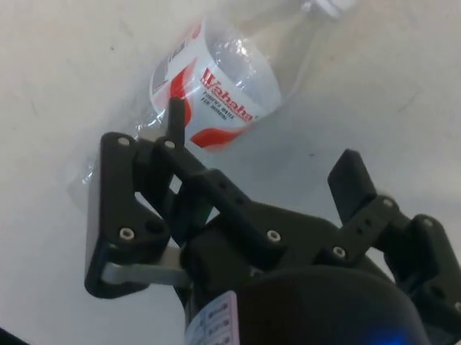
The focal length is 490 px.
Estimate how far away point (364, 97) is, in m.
0.335
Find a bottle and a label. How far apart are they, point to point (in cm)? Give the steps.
Bottle: pixel (239, 64), depth ≈ 26.6 cm
Label: pixel (221, 111), depth ≈ 28.1 cm
Difference in the image plane ≈ 2.4 cm
Depth difference = 28.1 - 26.6 = 1.5 cm
Straight-line distance = √(difference in the image plane² + depth difference²) = √(2.4² + 1.5²) = 2.8 cm
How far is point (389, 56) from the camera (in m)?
0.313
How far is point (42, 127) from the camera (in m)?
0.378
